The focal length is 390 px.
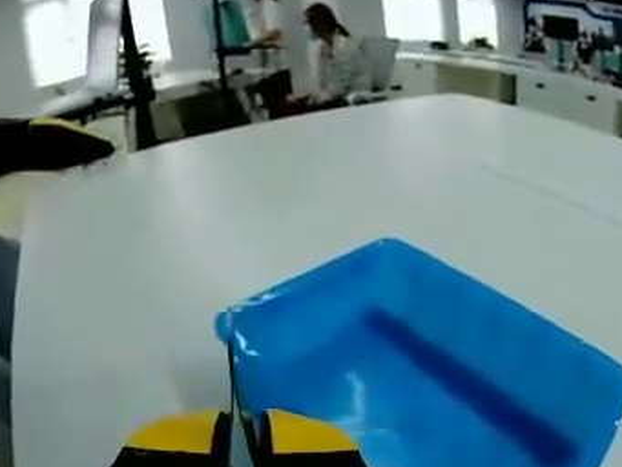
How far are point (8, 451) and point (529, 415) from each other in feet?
0.974

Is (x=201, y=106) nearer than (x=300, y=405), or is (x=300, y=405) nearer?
(x=300, y=405)

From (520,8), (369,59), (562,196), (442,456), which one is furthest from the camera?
(520,8)

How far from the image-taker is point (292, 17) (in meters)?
4.137

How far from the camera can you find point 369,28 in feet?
12.241

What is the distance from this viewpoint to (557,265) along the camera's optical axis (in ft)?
0.943

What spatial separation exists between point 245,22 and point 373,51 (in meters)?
0.824

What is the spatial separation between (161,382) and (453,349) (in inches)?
6.54

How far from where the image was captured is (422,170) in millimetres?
489

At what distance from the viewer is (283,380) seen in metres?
0.197

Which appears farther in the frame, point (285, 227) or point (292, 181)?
point (292, 181)

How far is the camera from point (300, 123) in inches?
29.80

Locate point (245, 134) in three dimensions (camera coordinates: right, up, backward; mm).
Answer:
(-119, 186, -695)

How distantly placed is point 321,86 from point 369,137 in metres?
1.635

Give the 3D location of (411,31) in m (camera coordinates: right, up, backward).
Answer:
(1.570, 2.863, -4.915)

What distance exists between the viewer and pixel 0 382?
7.08 inches

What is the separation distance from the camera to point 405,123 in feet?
2.398

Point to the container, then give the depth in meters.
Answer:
[416,362], 0.207 meters
